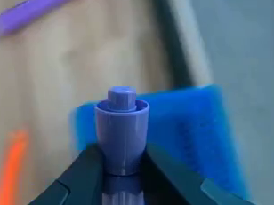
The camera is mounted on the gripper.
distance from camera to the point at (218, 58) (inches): 47.3
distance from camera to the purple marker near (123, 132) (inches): 3.6
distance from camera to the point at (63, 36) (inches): 10.8
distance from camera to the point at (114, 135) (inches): 3.6
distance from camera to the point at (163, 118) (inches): 9.1
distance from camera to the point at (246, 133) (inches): 45.6
